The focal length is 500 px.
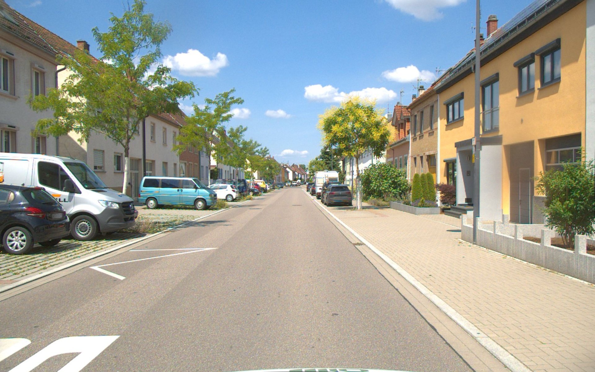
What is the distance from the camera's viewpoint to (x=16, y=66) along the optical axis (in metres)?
21.8

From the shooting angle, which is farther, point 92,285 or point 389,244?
point 389,244

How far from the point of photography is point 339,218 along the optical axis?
884 inches

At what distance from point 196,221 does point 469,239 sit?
41.1 ft

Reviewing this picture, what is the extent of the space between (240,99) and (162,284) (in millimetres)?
26287

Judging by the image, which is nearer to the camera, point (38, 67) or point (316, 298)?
point (316, 298)

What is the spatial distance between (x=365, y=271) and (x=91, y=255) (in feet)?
21.0

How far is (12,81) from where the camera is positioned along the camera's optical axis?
2152cm

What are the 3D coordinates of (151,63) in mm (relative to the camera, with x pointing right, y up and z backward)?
(-4780, 3616, -15828)

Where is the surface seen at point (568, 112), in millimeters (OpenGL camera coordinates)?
(8006, 2009, -15031)

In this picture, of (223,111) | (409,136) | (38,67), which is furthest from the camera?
(409,136)

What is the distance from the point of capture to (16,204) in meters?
10.9

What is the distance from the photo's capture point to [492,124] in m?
21.3

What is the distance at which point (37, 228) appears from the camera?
1089cm

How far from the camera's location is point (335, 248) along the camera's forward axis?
12.0 metres

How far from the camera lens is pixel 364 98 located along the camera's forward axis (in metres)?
27.7

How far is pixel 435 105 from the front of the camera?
1199 inches

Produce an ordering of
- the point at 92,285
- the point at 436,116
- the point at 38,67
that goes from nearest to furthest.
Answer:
1. the point at 92,285
2. the point at 38,67
3. the point at 436,116

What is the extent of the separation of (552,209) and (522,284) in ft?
11.3

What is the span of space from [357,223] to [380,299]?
1287 cm

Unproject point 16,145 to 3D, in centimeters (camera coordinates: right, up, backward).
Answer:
(-1235, 155, -2160)

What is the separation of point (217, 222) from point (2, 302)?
13703mm

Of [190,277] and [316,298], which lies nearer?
[316,298]
